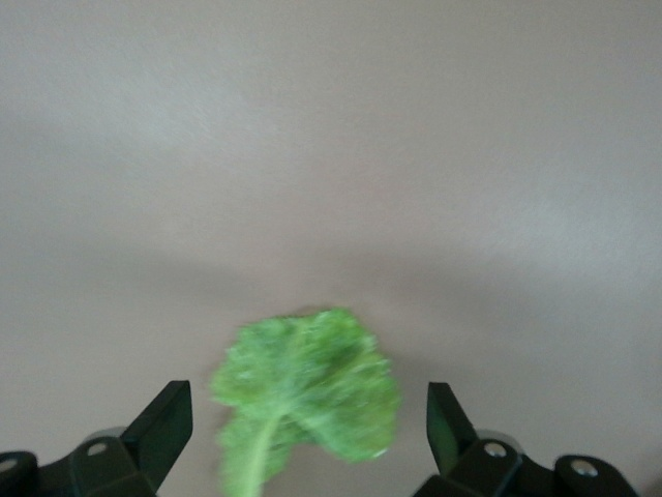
What is the Euclidean distance from the gripper fingertips to the lettuce in inches? No need to be exact. Answer in JSON. -> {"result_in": 5}
